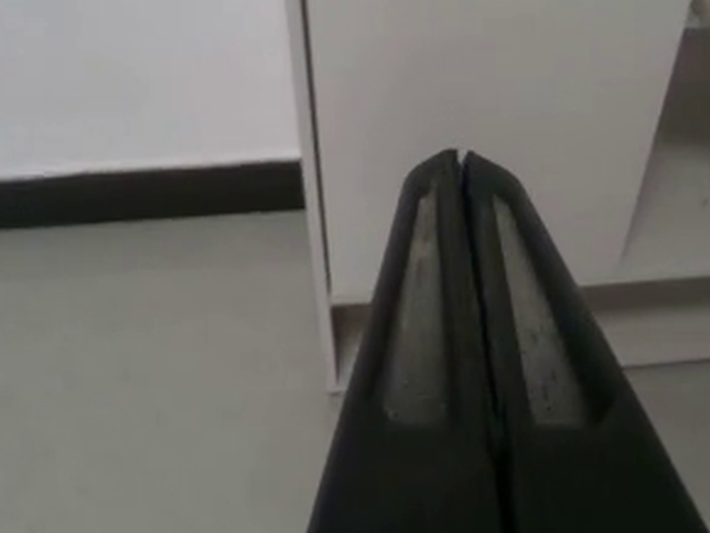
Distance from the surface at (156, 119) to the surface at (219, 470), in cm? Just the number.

34

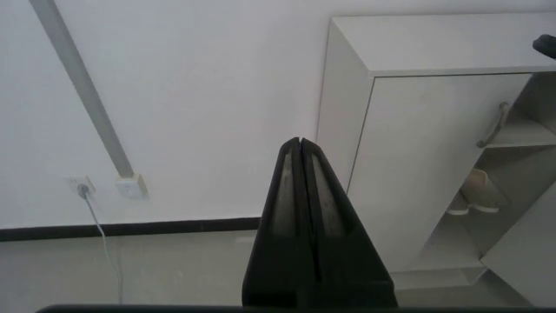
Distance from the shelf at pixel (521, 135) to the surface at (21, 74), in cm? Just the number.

108

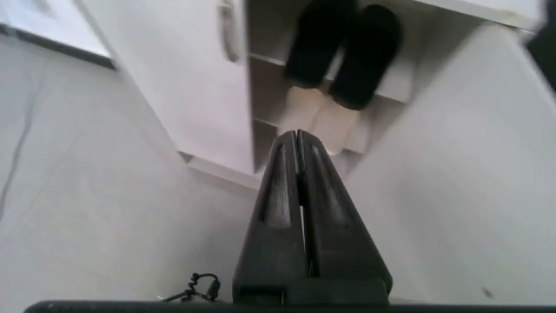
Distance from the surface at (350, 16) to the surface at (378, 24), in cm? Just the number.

5

